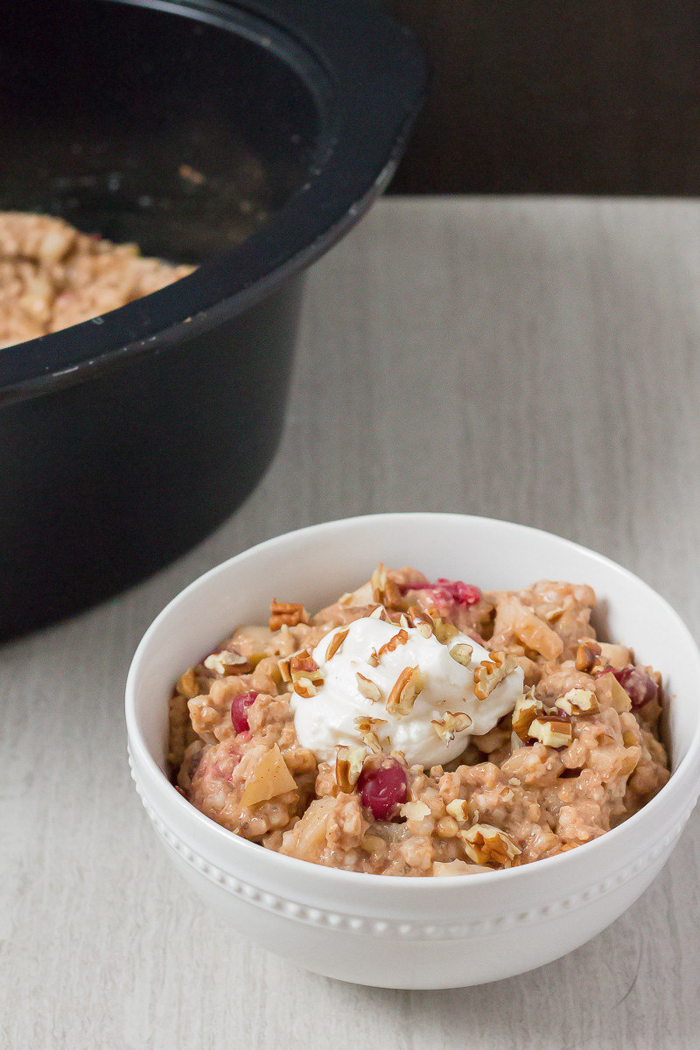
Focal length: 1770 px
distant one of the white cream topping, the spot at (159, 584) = the spot at (159, 584)
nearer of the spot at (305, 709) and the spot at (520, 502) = the spot at (305, 709)
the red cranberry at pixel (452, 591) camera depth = 44.1 centimetres
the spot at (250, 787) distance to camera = 38.5 centimetres
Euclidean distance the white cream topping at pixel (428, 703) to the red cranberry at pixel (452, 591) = 5.2 centimetres
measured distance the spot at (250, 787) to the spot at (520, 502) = 21.1 centimetres
